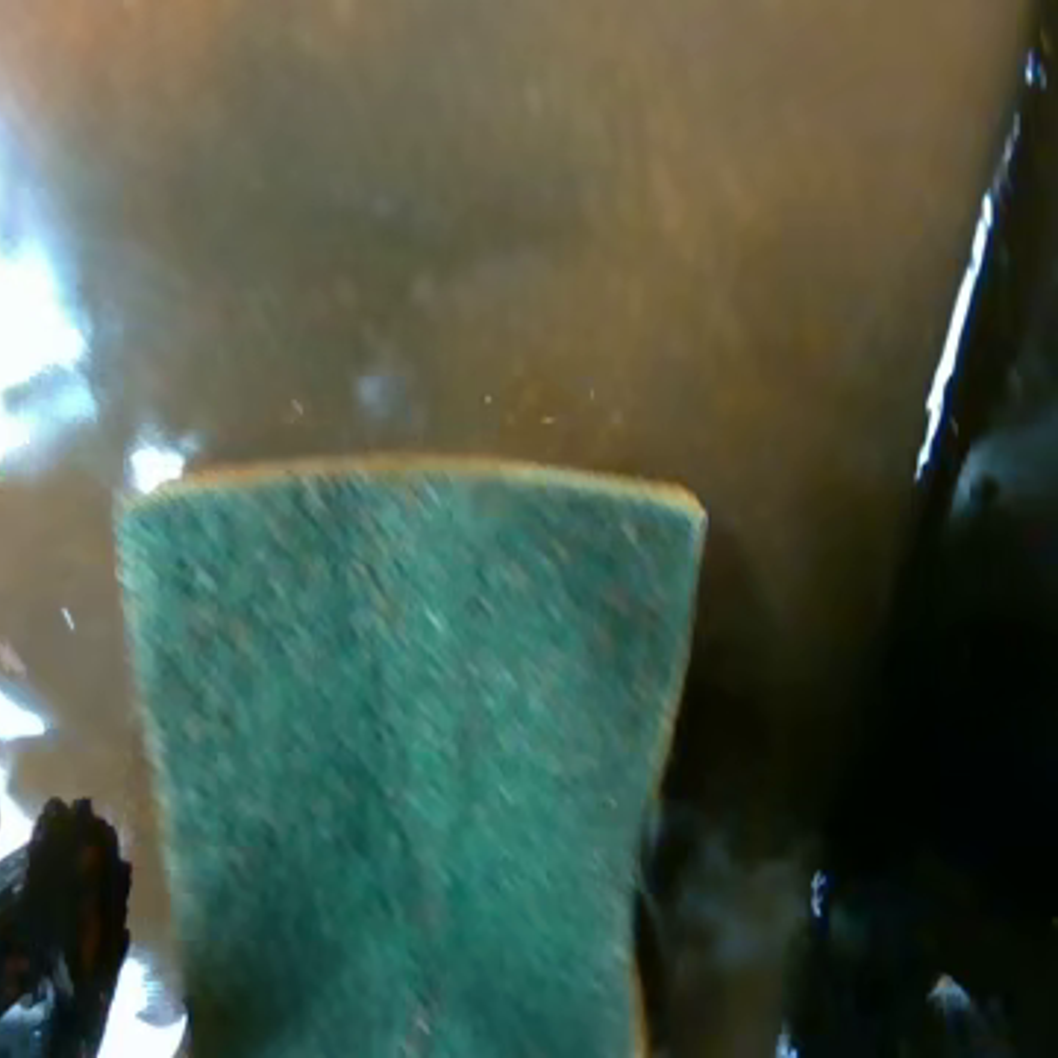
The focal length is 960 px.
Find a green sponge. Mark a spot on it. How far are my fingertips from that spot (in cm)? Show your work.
Where the fingertips would meet: pixel (490, 871), depth ≈ 9.5 cm
Green sponge: pixel (398, 733), depth ≈ 10.4 cm
Forward = object depth - fingertip depth = 10.4 - 9.5 = 0.9 cm
Right of the fingertips ≈ -1.0 cm
Down from the fingertips ≈ -1.2 cm
Distance = √(forward² + right² + down²) = √(0.9² + (-1.0)² + (-1.2)²) = 1.8 cm
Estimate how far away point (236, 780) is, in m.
0.103
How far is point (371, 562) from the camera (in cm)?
10.1
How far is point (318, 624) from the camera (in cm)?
10.1
